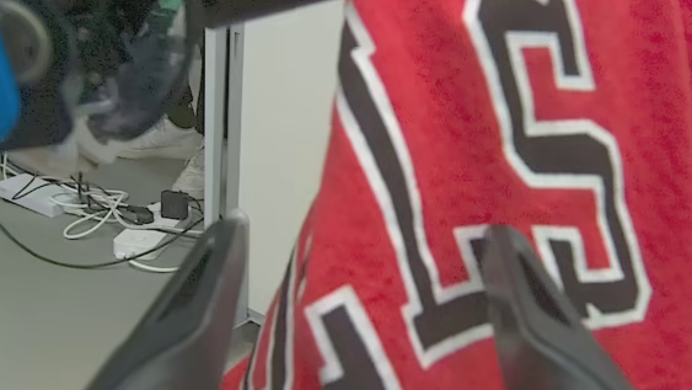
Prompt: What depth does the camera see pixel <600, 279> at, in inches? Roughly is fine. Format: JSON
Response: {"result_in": 4}

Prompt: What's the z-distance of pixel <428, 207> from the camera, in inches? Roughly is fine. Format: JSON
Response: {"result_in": 4}

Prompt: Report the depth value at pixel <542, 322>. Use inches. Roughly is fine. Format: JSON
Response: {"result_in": 3}

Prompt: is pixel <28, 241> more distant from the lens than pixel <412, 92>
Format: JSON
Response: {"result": true}

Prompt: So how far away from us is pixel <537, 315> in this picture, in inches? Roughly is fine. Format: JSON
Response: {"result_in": 3}

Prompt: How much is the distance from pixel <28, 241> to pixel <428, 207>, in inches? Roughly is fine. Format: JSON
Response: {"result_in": 54}

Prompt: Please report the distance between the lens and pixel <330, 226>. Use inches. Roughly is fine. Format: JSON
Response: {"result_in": 4}

